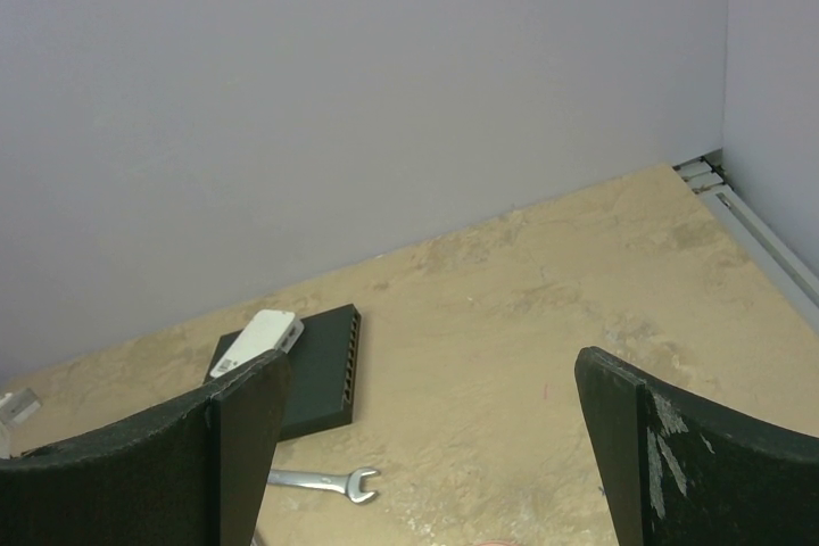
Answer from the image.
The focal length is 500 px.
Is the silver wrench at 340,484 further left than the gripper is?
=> Yes.
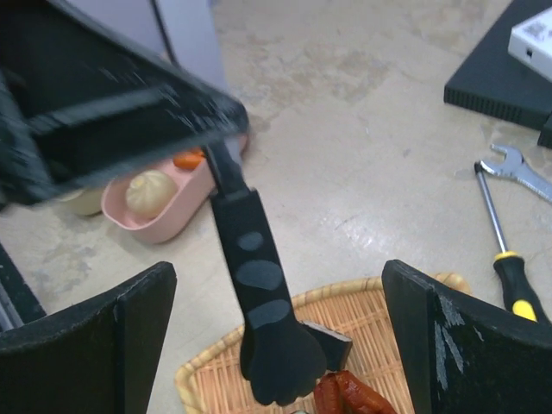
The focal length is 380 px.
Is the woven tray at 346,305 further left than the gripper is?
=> No.
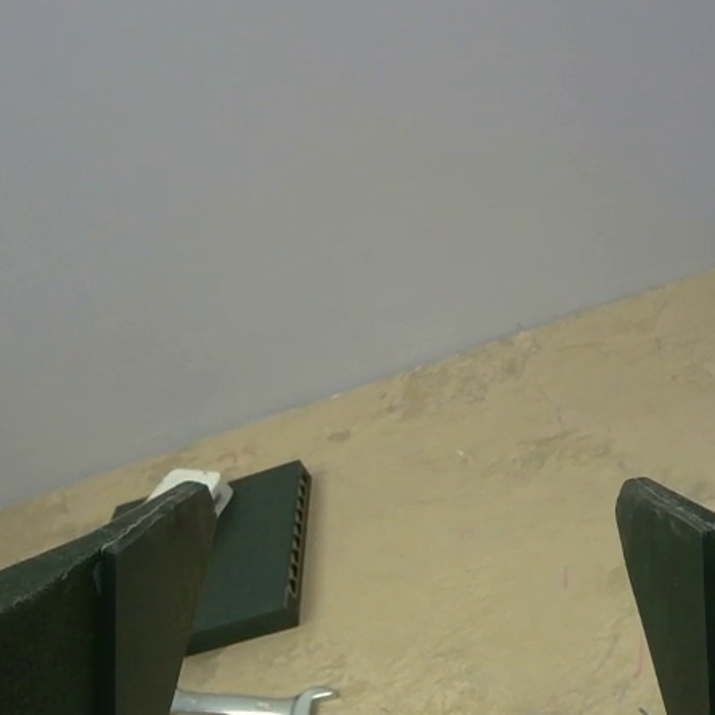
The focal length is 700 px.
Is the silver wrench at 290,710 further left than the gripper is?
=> Yes.
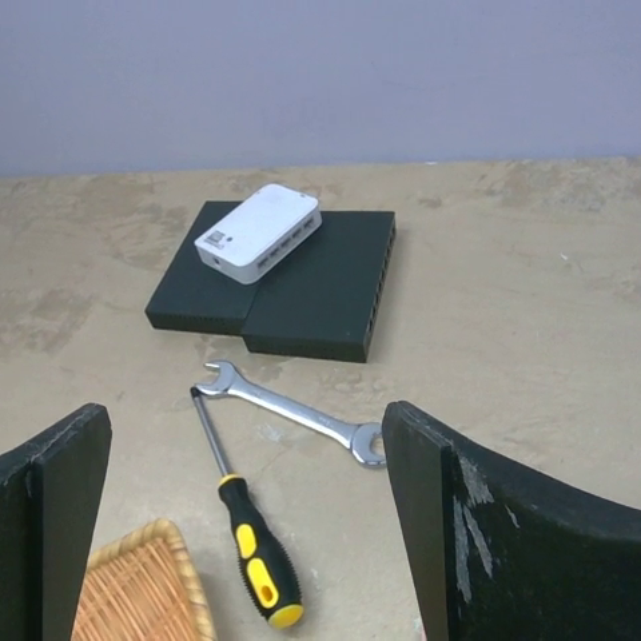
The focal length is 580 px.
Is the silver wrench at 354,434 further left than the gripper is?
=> No.
